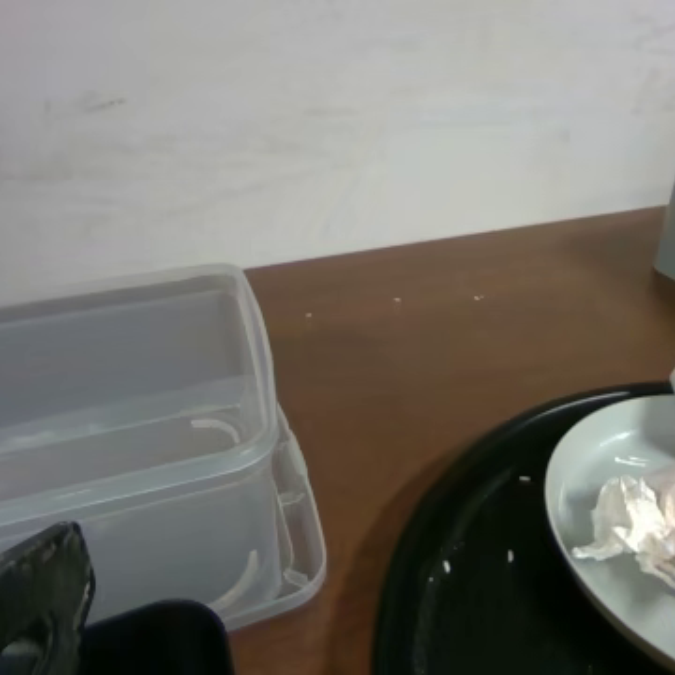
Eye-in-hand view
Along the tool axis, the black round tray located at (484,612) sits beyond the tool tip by 119 millimeters.
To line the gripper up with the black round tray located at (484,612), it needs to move 42 millimeters to the right.
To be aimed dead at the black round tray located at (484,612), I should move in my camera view down.
